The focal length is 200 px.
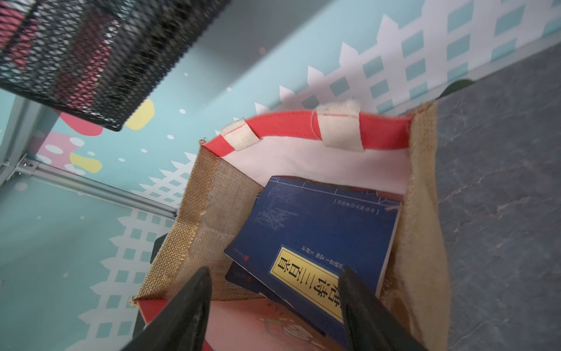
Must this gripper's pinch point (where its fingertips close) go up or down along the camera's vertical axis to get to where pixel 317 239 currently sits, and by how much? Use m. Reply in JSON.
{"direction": "down", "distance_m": 0.024}

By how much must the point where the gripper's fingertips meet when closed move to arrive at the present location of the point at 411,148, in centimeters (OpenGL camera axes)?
(7.6, 6.2, -1.5)

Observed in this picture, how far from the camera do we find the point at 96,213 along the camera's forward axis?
1.958 ft

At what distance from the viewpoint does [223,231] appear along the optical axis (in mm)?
270

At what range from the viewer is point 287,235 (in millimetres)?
251

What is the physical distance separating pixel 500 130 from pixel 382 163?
260mm

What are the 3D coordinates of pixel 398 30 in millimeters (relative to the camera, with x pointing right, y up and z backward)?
(187, 197, -298)

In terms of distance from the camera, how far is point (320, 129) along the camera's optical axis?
174 mm

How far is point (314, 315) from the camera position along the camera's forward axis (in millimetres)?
190

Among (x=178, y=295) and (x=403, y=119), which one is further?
(x=403, y=119)

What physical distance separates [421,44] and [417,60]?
0.082ft

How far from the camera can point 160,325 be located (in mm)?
64

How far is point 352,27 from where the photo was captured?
0.294 m

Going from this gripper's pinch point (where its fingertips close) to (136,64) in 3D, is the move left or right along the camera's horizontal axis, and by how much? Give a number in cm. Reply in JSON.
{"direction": "left", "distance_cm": 10.7}

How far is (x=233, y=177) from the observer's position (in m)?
0.292

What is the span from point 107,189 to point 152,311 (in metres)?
0.601

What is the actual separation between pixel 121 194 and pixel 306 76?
67.6cm

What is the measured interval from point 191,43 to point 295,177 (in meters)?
0.204

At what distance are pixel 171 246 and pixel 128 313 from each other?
0.585 meters

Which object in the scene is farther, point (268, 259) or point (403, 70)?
point (403, 70)

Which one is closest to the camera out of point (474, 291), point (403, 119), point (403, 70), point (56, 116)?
point (403, 119)

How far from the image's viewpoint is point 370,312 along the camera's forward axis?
0.237ft

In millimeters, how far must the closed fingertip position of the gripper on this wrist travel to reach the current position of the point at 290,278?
140

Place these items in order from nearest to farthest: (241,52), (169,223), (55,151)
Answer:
(241,52), (55,151), (169,223)

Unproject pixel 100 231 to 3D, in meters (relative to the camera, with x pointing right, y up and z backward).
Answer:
(-0.529, -0.172, -0.590)

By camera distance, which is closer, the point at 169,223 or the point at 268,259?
the point at 268,259

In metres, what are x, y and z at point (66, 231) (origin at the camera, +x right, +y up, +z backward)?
(-0.567, -0.156, -0.530)
